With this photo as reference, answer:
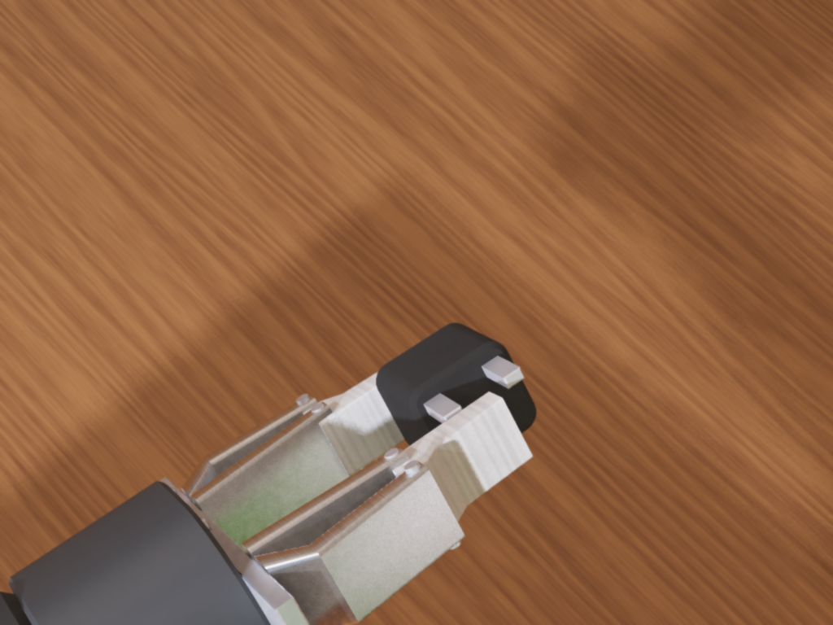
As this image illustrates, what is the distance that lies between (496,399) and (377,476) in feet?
0.141

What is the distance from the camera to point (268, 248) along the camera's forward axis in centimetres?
164.7

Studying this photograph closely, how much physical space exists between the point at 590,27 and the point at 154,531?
1331 mm

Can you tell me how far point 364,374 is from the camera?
1.587 m

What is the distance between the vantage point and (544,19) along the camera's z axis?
5.775 feet

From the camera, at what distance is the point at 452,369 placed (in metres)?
0.536

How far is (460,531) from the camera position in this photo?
1.629ft

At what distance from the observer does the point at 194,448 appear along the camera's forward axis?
1.557 meters

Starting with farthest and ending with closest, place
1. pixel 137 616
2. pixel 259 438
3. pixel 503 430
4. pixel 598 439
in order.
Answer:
pixel 598 439 > pixel 259 438 > pixel 503 430 > pixel 137 616

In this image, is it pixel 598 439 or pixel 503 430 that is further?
pixel 598 439

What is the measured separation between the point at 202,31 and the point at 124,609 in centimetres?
133.8

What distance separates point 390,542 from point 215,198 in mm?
1214

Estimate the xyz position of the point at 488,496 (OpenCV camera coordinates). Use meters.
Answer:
(0.064, 0.164, 1.532)

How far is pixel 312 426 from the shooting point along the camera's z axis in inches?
22.02

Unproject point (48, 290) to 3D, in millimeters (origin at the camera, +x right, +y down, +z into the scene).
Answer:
(-349, -20, 1630)

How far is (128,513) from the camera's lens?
20.32 inches

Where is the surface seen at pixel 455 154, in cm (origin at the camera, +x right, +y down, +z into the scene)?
(3.8, -15.5, 169.0)

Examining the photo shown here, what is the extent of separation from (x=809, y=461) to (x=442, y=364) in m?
1.067

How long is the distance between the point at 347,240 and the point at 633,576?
0.421 m

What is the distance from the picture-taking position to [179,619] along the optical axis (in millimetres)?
482

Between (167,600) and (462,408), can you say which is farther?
(462,408)

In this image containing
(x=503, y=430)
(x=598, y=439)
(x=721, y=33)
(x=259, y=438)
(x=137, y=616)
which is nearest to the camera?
(x=137, y=616)
